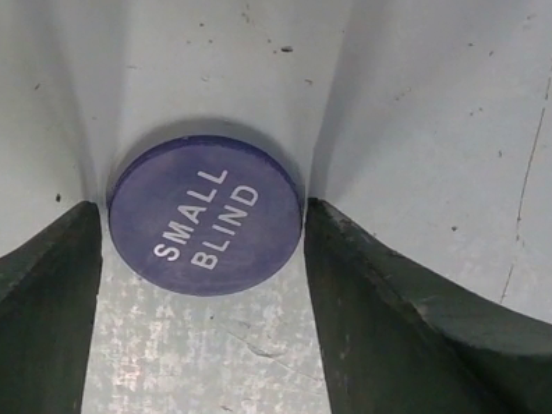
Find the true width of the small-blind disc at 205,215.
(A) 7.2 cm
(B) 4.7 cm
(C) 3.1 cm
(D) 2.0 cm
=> (B) 4.7 cm
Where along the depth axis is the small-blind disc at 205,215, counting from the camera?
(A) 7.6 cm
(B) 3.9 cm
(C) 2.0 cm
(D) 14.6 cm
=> (D) 14.6 cm
